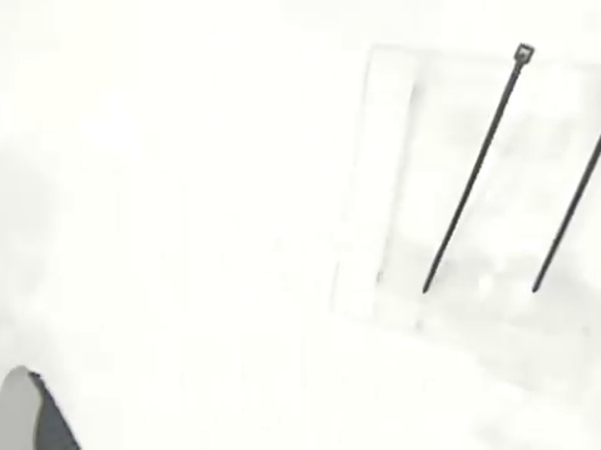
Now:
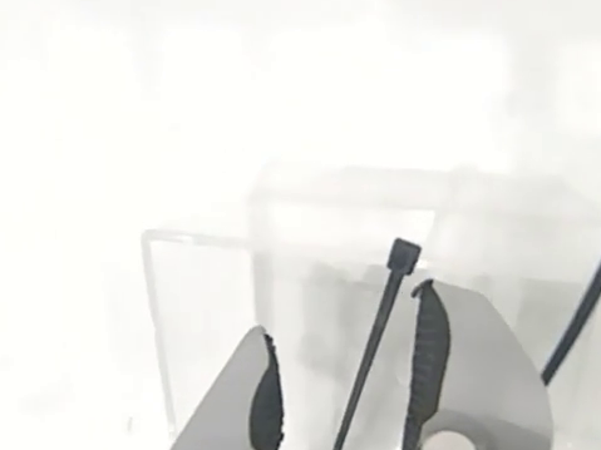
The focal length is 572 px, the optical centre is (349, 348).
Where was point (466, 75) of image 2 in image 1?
[572, 2]
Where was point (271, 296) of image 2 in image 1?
[416, 147]
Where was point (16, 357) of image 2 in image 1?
[218, 191]
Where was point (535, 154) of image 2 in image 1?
out of view
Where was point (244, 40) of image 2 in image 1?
out of view
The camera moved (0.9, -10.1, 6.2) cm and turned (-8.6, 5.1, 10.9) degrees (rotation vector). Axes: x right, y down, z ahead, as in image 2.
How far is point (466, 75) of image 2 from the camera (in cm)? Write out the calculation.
Same point in image 1: (572, 2)
Lens distortion: small
Without the rotation = (572, 2) rotated by (8.6, -5.1, -10.9) degrees = (454, -152)
Disparity in y = -152 − 75 = -227 px
Pixels from centre = -152 − 348 = -500 px
Depth = (focal length × move down − pixels from centre × move ahead) / disparity = (572 × (-10.1) − (-500) × 6.2) / (-227) = (-5777.2 − (-3100)) / (-227) = -2677.2 / (-227) = 11.8 cm
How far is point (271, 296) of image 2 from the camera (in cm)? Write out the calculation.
Same point in image 1: (416, 147)
Lens distortion: small
Without the rotation = (416, 147) rotated by (8.6, -5.1, -10.9) degrees = (318, 41)
Disparity in y = 41 − 296 = -255 px
Pixels from centre = 41 − 348 = -307 px
Depth = (focal length × move down − pixels from centre × move ahead) / disparity = (572 × (-10.1) − (-307) × 6.2) / (-255) = (-5777.2 − (-1903.4)) / (-255) = -3873.8 / (-255) = 15.2 cm
